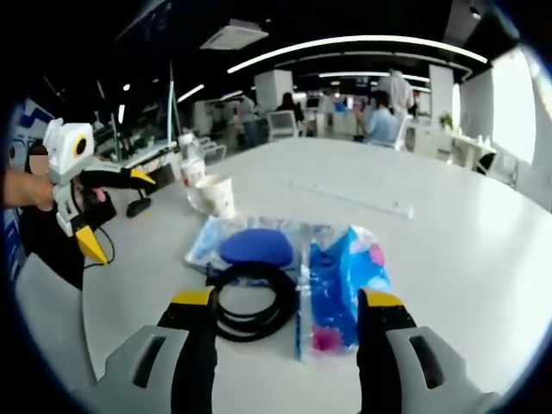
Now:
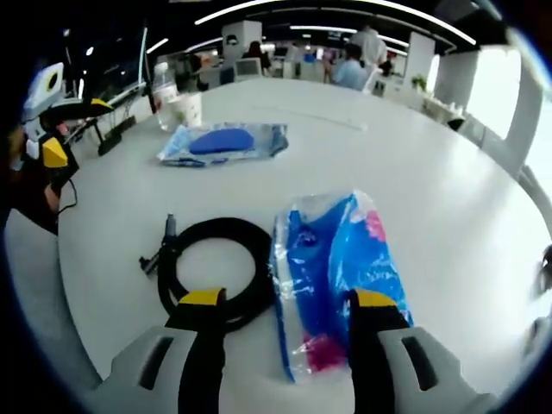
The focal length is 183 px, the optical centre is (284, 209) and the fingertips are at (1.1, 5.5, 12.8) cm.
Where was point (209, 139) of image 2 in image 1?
[242, 242]
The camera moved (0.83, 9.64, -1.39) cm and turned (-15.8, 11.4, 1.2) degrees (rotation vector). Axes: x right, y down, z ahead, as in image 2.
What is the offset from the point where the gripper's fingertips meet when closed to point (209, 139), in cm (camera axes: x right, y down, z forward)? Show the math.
Same point in image 1: (242, 242)
Lens distortion: too large to triangulate
Estimated depth ≈ 27.1 cm
Right of the camera ≈ -12.6 cm
Down from the camera ≈ -11.8 cm
From the fingertips = (right, down, depth) - fingertips = (-12.6, -11.8, 27.1) - (1.1, 5.5, 12.8) = (-13.7, -17.3, 14.3) cm
If I closed now, would that point be between the fingertips? no
